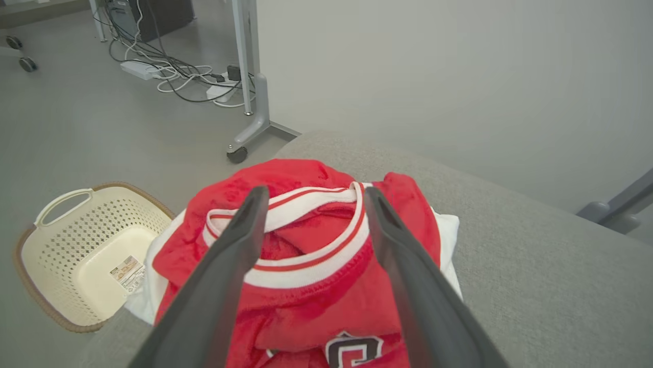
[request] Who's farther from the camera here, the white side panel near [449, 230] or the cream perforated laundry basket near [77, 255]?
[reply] I'd go with the cream perforated laundry basket.
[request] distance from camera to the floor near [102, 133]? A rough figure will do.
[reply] 112 cm, roughly.
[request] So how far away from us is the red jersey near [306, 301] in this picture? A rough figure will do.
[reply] Its depth is about 15 cm.
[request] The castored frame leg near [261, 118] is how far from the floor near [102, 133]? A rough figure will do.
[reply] About 81 cm, straight-line.
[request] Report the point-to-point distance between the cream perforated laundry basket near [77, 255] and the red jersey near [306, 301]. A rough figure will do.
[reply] Estimated: 77 cm.
